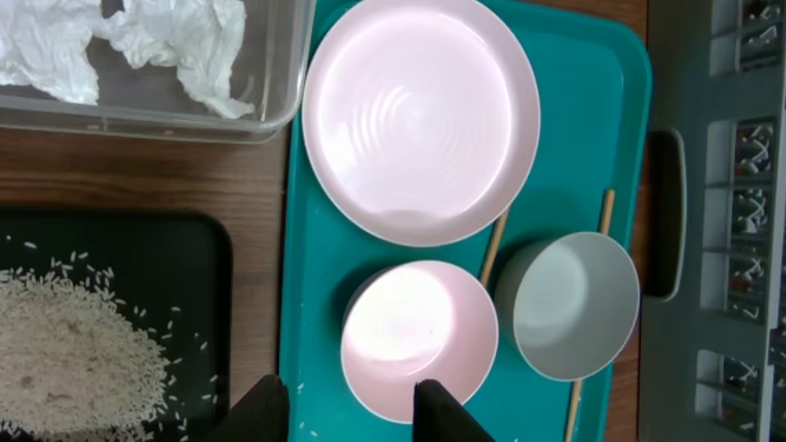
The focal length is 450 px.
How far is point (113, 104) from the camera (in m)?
0.290
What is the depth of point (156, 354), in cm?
31.7
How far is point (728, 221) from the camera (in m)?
0.353
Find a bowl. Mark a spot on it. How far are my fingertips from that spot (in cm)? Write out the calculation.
Where the fingertips would meet: pixel (347, 397), depth ≈ 9.5 cm
Bowl: pixel (567, 293), depth ≈ 39.8 cm
Forward = object depth - fingertip depth = 39.8 - 9.5 = 30.3 cm
Right of the fingertips ≈ 19.2 cm
Down from the fingertips ≈ 1.5 cm
Distance = √(forward² + right² + down²) = √(30.3² + 19.2² + 1.5²) = 35.9 cm
